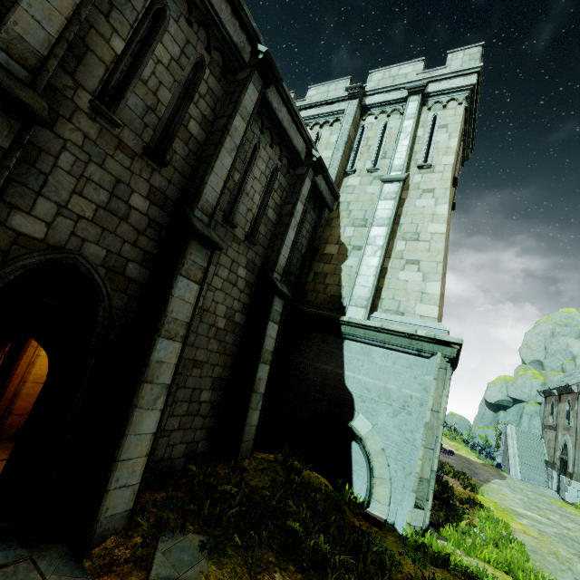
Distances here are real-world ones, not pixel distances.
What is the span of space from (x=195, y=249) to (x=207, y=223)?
87cm

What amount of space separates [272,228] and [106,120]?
4.97m

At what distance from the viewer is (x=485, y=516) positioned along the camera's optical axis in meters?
9.53

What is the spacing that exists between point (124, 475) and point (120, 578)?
1201 millimetres

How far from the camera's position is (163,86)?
5426mm

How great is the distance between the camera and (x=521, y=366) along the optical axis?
115 feet

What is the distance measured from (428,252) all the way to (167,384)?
27.6 feet

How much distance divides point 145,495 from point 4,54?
6.85m

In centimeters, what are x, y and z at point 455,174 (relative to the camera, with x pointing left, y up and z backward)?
(-646, 451, -1132)

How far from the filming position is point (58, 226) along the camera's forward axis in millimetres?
4246

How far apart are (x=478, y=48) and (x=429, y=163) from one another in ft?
17.4

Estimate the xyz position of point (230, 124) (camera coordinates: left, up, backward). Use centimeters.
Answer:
(128, 358, -628)

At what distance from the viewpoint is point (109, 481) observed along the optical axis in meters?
4.32

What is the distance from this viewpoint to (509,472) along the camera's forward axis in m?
23.2

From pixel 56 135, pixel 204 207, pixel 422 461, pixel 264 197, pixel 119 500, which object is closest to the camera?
pixel 56 135

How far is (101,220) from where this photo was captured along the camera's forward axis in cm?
476

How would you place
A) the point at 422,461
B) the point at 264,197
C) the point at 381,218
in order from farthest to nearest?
the point at 381,218, the point at 264,197, the point at 422,461

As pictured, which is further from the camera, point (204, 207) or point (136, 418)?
point (204, 207)

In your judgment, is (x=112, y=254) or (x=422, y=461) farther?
(x=422, y=461)

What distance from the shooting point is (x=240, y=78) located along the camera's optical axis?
21.9ft

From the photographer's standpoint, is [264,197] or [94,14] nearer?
[94,14]

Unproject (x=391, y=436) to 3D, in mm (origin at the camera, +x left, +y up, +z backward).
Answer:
(-2709, -3923, -7773)

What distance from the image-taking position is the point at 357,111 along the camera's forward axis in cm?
1284
